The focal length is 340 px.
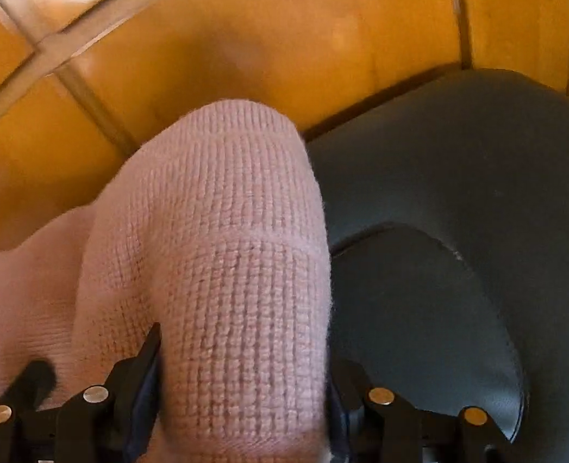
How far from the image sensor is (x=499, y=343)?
0.154 m

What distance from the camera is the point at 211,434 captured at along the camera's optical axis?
2.88 inches

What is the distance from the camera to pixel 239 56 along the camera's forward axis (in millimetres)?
238

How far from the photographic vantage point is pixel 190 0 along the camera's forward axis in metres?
0.195

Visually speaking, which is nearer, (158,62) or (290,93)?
(158,62)

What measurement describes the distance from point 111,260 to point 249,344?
0.253ft

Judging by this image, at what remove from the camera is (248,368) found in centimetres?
8.1

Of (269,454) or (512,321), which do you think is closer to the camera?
(269,454)

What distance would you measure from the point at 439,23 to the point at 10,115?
1.324 ft

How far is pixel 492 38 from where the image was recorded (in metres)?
0.297

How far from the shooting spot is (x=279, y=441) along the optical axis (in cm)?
7.3

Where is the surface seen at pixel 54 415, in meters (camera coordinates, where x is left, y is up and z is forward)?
(0.056, -0.047, 0.060)

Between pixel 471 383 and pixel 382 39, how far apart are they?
0.280 m

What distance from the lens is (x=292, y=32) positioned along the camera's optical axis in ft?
0.789

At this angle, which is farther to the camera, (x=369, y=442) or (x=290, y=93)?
(x=290, y=93)

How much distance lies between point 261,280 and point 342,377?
3.7 centimetres

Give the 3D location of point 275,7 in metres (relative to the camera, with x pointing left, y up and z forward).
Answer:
(0.001, 0.176, 0.221)

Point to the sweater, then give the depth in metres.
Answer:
[234,297], 0.094 metres

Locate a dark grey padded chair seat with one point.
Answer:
[517,242]
